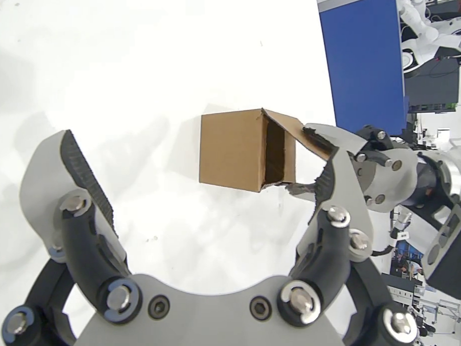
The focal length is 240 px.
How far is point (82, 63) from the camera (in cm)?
18.3
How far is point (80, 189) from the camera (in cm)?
8.0
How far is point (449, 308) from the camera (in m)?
5.255
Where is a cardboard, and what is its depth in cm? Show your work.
Position in the image: (247, 150)
Endpoints: (200, 150), (325, 150)
Size in the image = 325 − 200 = 125 px
Real size ≈ 13.0 cm
Distance = focal length × real size ÷ size in the image = 240 × 13.0 ÷ 125 = 25.0 cm
